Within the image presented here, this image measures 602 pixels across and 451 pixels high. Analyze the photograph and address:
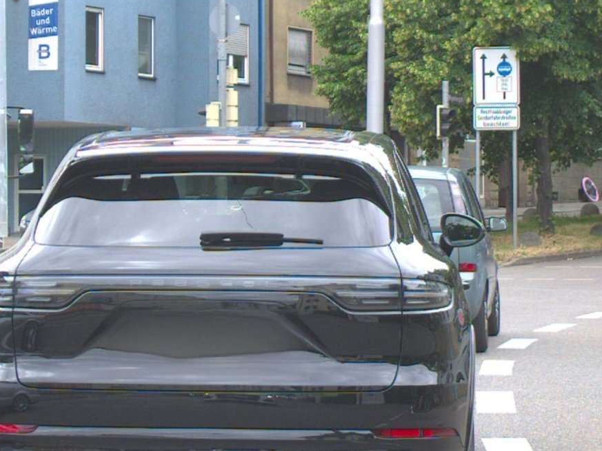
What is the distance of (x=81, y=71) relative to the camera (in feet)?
192

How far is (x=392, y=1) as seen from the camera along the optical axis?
49249 mm

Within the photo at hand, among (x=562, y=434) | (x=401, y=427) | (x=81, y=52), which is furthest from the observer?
(x=81, y=52)

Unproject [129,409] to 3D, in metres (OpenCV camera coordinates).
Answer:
(-0.59, 0.63, 8.08)

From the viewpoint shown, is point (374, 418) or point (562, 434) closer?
point (374, 418)

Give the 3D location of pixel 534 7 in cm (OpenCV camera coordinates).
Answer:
(446, -415, 4533)

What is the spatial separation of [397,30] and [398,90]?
115cm

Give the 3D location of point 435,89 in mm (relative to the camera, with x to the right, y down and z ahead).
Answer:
(2637, -2649, 46564)

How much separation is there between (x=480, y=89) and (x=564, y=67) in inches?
100

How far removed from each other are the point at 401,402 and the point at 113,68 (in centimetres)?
5199

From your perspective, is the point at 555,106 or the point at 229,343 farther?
the point at 555,106

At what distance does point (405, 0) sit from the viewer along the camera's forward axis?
4663 cm

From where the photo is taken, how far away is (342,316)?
8.18m

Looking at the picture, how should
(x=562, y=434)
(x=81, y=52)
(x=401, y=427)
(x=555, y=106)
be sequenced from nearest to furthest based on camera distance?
(x=401, y=427)
(x=562, y=434)
(x=555, y=106)
(x=81, y=52)

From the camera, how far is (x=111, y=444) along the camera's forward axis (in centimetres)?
812

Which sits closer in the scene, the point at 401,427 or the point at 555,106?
the point at 401,427

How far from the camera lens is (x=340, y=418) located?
8.12m

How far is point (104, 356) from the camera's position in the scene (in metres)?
8.38

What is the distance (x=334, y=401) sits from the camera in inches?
318

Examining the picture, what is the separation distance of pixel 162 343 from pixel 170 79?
5394cm

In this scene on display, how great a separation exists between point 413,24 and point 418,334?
4051cm

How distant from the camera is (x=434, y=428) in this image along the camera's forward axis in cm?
822

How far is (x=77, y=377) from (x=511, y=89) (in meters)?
38.2
